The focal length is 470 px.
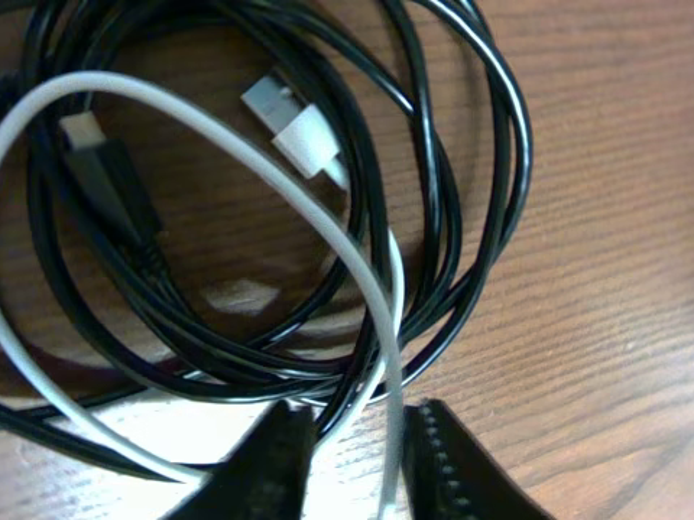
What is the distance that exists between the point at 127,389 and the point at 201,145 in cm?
6.2

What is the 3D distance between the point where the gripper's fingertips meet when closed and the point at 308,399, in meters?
0.03

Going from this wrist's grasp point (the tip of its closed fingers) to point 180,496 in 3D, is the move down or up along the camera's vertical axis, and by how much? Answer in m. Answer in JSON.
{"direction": "down", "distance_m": 0.029}

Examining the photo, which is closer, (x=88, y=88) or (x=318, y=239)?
(x=88, y=88)

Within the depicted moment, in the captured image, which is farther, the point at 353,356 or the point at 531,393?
the point at 531,393

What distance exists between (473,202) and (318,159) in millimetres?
52

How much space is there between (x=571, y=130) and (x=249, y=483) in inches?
5.51

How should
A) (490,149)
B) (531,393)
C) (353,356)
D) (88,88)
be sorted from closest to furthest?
(88,88) → (353,356) → (490,149) → (531,393)

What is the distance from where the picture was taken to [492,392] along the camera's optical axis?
0.509ft

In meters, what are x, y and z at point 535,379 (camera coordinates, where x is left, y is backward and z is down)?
(-0.065, -0.160, 0.041)

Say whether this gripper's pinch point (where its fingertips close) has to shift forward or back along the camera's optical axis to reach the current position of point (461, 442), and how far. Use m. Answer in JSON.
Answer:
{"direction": "back", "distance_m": 0.021}

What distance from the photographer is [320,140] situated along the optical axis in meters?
0.12

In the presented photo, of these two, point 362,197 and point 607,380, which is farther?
point 607,380

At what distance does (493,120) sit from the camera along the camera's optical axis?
0.13 m

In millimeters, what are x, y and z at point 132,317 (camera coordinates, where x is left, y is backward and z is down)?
(52, -115, 14)

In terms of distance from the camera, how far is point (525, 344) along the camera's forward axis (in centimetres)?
15.6

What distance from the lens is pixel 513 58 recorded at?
0.14 m

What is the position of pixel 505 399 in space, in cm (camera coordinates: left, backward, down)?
(-5.4, -15.7, 4.7)

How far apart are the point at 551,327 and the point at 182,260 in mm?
120

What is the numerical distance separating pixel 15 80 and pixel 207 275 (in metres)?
0.06

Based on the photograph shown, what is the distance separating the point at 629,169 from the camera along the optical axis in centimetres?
15.9

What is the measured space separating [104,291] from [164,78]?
0.169 ft

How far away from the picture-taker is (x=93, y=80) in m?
0.09

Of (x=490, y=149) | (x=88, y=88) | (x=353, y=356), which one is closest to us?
(x=88, y=88)

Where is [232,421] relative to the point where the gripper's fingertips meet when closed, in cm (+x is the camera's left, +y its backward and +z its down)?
(3.2, -3.2, 1.0)

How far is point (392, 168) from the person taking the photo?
0.13 meters

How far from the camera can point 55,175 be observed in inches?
3.76
